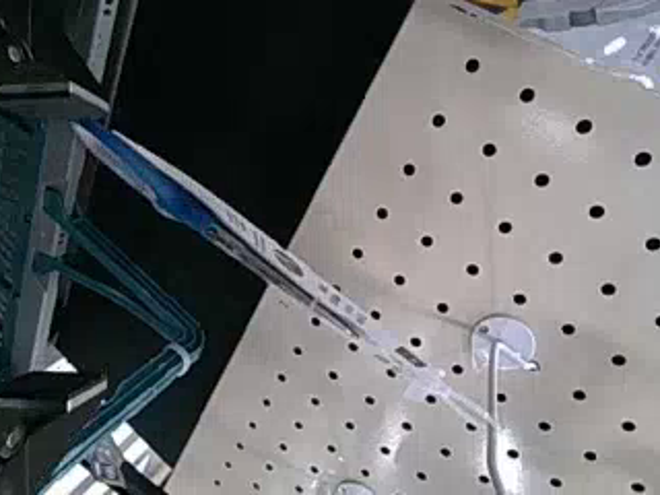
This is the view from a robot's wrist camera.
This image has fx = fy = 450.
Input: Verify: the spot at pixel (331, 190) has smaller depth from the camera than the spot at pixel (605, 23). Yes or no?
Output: no
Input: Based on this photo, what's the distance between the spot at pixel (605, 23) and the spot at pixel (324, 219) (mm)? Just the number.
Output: 168
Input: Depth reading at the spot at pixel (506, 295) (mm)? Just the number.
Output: 247
